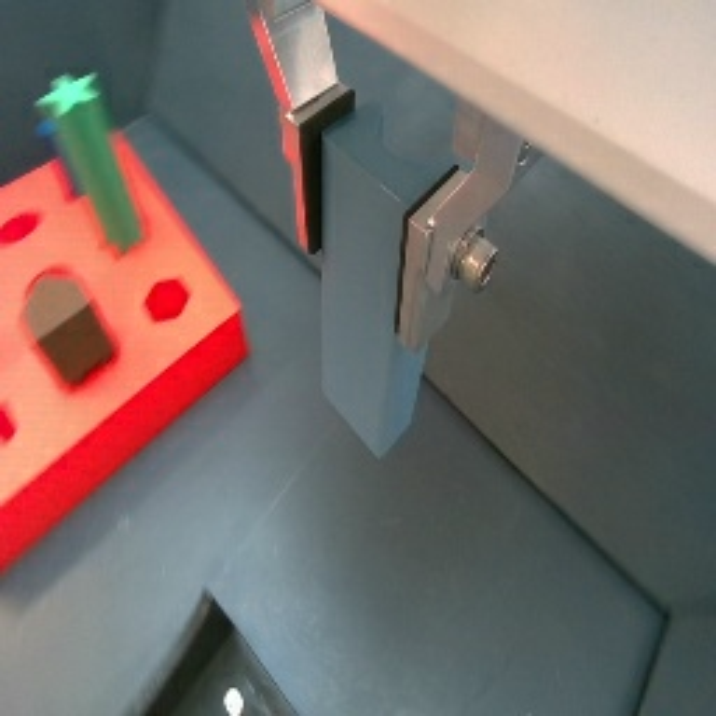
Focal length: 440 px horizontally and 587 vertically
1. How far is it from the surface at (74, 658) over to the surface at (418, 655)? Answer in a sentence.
The distance separating the surface at (74, 658) and the surface at (418, 655) is roughly 228 mm.
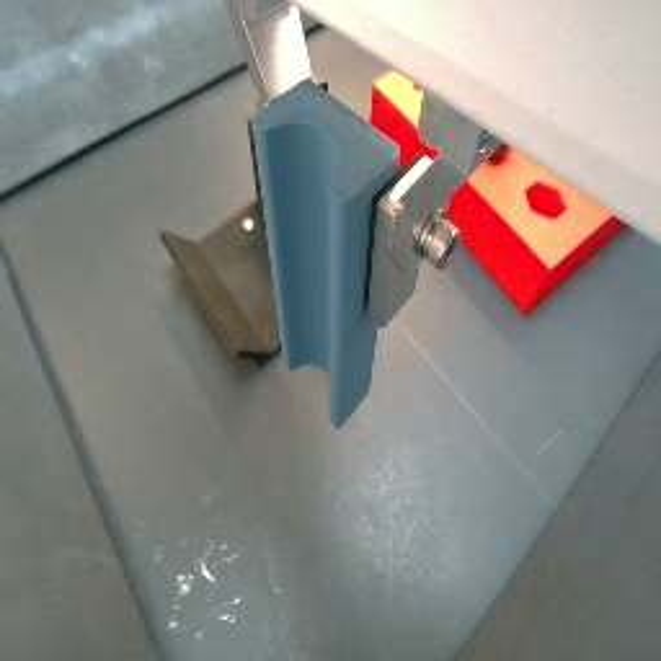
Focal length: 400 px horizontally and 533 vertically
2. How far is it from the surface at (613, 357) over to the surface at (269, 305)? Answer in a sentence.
The distance separating the surface at (613, 357) and the surface at (269, 305) is roughly 296 mm.
